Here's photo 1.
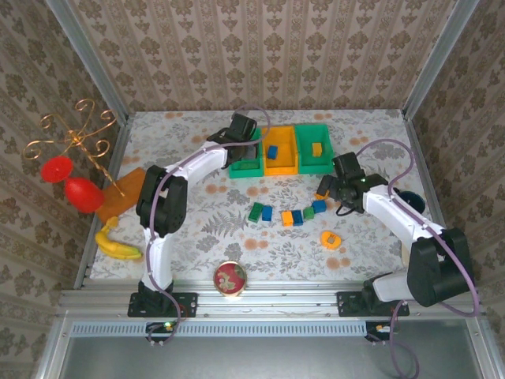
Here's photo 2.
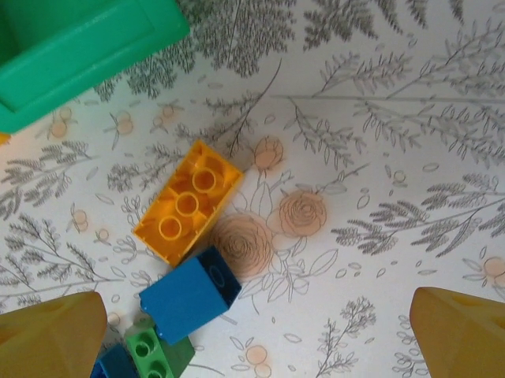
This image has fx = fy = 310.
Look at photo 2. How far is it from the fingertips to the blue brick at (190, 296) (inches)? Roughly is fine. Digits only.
3
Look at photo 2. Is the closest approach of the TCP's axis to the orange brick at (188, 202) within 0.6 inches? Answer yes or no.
no
